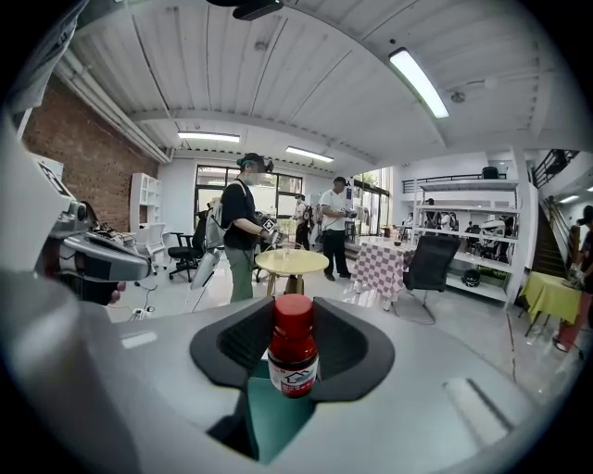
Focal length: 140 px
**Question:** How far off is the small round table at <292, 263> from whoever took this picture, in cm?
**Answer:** Maybe 101.1 centimetres.

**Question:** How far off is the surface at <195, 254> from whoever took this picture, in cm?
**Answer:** Maybe 226.6 centimetres.

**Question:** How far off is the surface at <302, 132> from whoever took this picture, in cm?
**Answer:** Maybe 255.7 centimetres.

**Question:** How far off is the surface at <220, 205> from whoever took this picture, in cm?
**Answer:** Maybe 103.1 centimetres.

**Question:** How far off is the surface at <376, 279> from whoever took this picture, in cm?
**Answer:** Maybe 159.6 centimetres.

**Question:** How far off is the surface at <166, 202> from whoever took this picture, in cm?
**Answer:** Maybe 336.2 centimetres.

